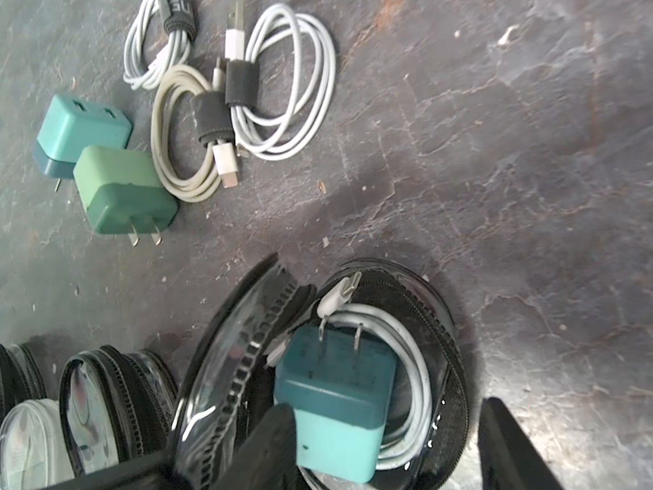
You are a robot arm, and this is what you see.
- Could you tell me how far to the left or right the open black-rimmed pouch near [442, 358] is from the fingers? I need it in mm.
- Right 22 millimetres.
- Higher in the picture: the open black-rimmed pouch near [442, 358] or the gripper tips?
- The open black-rimmed pouch near [442, 358].
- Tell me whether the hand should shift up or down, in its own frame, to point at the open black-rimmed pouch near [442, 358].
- Down.
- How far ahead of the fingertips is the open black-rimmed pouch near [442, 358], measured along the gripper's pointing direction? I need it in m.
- 0.048 metres.
